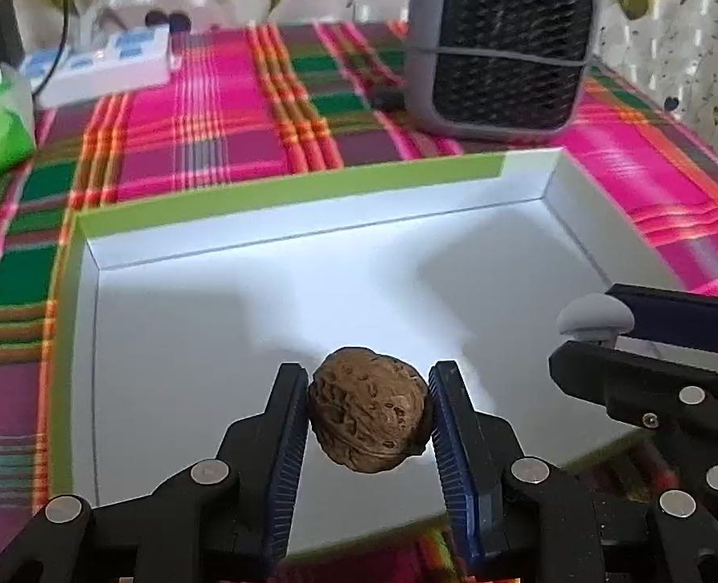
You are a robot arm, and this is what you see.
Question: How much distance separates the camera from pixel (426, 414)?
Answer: ~10.8 cm

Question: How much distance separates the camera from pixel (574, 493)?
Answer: ~7.2 cm

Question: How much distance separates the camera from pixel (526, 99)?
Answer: ~26.8 cm

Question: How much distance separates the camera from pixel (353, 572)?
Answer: ~13.6 cm

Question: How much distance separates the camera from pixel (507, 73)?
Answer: ~25.8 cm

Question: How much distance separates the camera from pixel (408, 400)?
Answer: ~10.7 cm

